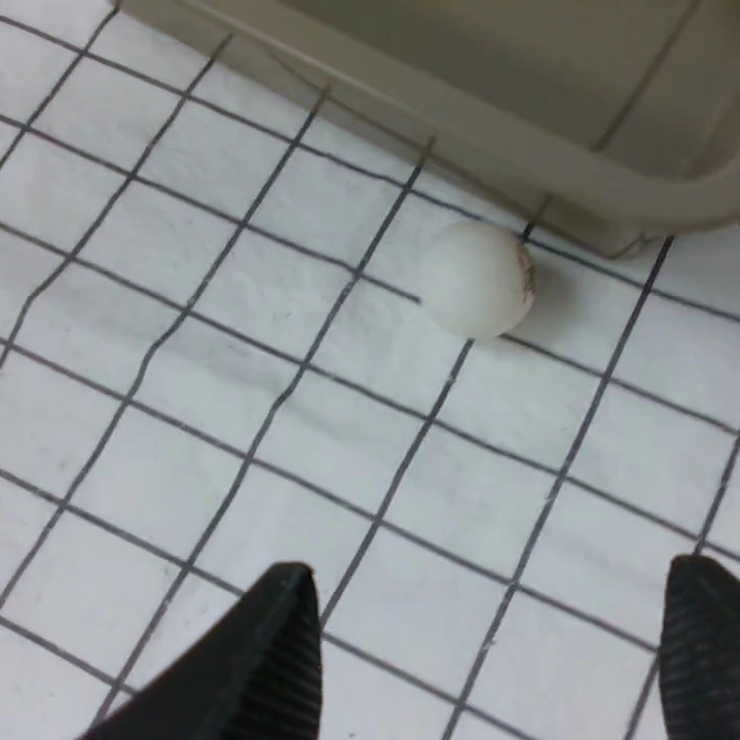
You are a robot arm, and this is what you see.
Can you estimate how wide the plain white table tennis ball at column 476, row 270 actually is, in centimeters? 3.9 centimeters
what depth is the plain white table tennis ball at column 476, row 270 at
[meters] 0.293 meters
